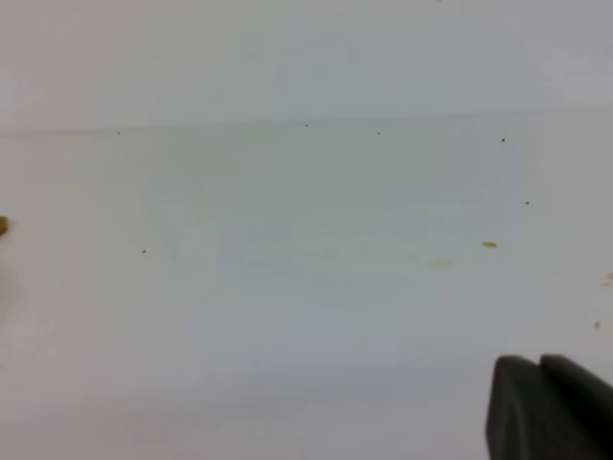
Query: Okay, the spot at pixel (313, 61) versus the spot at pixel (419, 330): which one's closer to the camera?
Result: The spot at pixel (419, 330).
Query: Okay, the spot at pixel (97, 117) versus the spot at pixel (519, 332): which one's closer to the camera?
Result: The spot at pixel (519, 332).
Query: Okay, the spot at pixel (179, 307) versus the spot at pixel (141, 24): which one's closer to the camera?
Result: The spot at pixel (179, 307).
